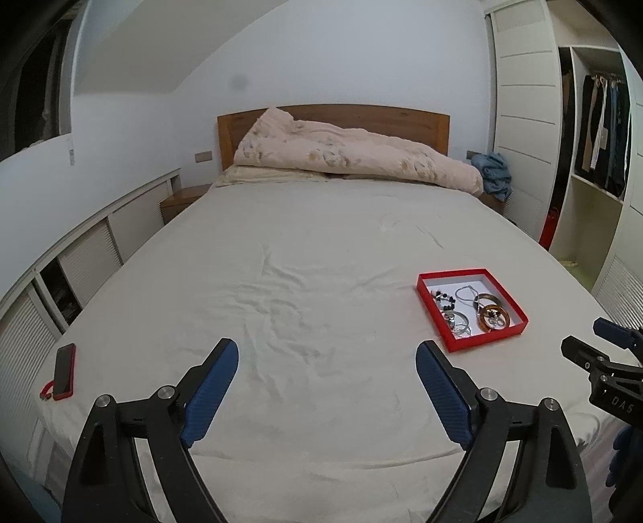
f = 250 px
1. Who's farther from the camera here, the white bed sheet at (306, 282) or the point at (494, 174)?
point at (494, 174)
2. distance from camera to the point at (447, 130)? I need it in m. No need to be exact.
1.6
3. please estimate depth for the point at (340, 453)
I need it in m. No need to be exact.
0.3
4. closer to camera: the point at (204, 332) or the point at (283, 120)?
point at (204, 332)
